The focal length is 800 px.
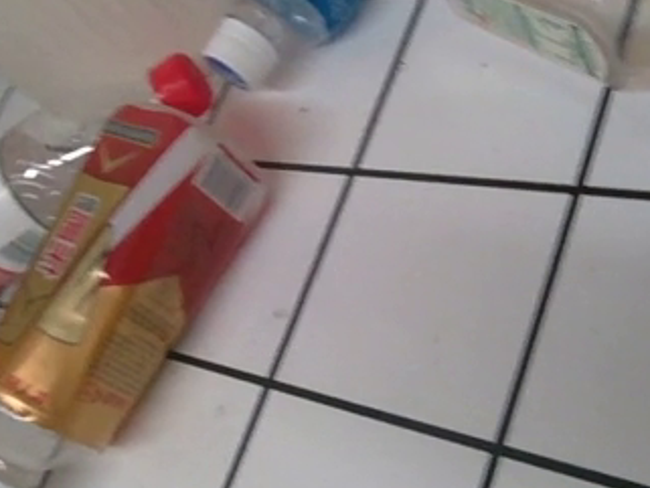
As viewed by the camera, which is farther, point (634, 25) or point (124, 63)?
point (124, 63)

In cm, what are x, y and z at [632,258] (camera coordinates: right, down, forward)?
(10.5, 0.5, 27.5)

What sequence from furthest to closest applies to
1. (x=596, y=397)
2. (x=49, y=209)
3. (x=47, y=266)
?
(x=49, y=209), (x=47, y=266), (x=596, y=397)

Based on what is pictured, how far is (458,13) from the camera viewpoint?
1.153 feet

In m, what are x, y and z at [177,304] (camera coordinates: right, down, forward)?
(-0.062, 0.026, 0.333)

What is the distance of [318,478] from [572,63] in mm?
181

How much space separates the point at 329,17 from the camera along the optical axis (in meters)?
0.371

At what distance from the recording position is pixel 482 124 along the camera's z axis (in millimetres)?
332

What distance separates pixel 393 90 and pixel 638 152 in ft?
0.381

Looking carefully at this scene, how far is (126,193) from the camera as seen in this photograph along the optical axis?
31.8 centimetres

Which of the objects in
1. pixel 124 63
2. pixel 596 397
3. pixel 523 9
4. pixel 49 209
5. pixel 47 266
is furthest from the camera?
pixel 124 63

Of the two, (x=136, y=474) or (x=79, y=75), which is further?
(x=79, y=75)

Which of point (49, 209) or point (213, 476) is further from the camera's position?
point (49, 209)

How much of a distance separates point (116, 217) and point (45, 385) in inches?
2.79

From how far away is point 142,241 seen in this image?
1.039 feet

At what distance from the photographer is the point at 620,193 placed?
0.288 m

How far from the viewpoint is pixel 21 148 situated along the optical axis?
38.9 centimetres

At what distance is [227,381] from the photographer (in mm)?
334

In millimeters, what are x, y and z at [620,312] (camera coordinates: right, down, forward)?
(98, 23, 268)

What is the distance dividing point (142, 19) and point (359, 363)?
0.205m

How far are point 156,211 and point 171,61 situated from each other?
0.097 metres

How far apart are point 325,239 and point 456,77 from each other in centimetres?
9.0

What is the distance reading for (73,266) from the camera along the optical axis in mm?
314
